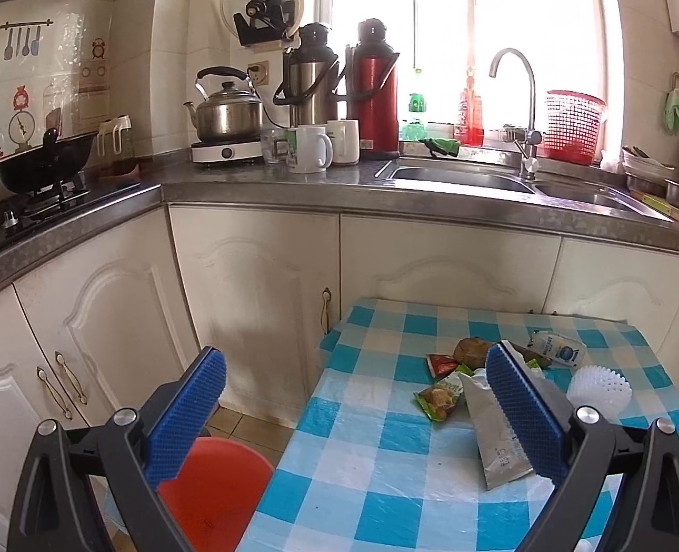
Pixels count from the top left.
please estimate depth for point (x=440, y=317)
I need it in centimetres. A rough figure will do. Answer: 55
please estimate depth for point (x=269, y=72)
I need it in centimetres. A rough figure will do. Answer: 95
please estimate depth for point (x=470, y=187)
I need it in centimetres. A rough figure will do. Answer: 52
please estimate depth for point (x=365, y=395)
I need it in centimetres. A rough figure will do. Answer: 39
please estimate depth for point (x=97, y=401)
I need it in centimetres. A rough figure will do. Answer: 50
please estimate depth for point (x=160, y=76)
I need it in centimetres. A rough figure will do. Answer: 79
